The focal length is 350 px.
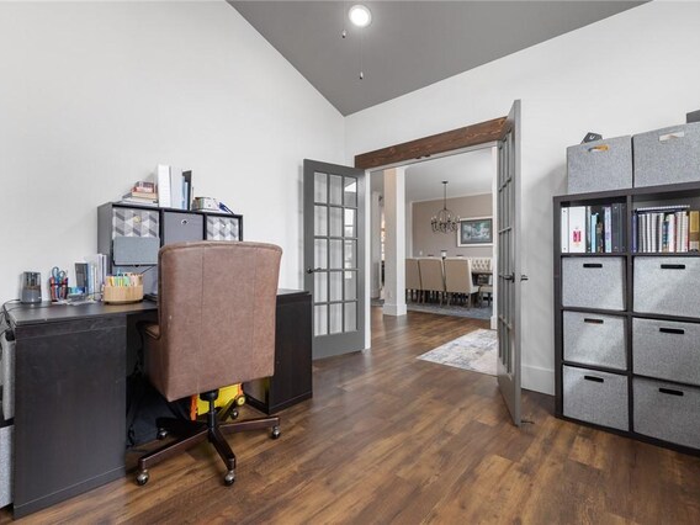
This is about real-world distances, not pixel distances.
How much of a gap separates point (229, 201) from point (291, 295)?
1120mm

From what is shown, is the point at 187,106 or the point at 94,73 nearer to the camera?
the point at 94,73

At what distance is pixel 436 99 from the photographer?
3245 millimetres

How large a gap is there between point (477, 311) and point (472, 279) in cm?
86

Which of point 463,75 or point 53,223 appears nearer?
point 53,223

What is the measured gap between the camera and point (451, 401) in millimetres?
2460

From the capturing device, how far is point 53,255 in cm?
200

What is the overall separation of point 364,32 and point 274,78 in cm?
96

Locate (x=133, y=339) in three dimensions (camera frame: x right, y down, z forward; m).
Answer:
(-1.39, 0.50, 2.20)

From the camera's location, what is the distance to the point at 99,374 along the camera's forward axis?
1497 millimetres

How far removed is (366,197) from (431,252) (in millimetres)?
6055

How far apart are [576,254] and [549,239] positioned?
1.46 feet

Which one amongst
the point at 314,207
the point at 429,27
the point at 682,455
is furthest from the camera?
the point at 314,207

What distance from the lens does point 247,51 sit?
10.1 feet

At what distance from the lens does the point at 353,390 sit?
263 cm

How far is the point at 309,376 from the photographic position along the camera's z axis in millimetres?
2484

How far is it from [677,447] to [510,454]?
86 centimetres

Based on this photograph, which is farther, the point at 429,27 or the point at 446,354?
the point at 446,354

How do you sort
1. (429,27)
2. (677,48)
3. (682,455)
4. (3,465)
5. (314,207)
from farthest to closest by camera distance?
(314,207) → (429,27) → (677,48) → (682,455) → (3,465)

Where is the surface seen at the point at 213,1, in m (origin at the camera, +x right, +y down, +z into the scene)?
(-1.12, -2.14, 2.82)

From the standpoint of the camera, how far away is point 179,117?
2.59 meters

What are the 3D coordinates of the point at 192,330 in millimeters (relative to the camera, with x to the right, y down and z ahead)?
(-676, 294, 1475)

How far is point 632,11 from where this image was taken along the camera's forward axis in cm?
227
